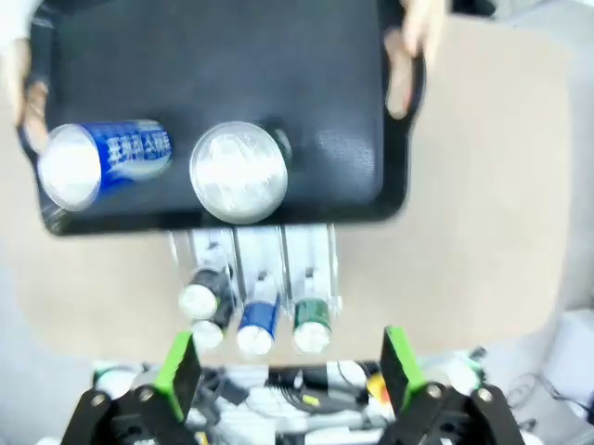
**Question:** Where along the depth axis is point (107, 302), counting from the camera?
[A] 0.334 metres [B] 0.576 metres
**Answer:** B

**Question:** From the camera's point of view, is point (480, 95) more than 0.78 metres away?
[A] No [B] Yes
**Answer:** A

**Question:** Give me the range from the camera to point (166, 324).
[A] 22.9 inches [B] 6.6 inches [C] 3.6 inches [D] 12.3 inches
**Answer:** A

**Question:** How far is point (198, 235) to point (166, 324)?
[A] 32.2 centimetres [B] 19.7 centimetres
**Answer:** B

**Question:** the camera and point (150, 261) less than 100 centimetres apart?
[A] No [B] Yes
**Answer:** B

